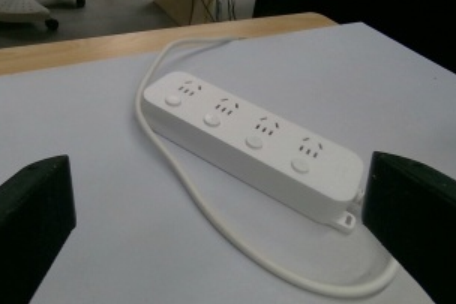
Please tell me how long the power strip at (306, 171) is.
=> 7.8 inches.
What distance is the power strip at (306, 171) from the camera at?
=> 10.1 inches.
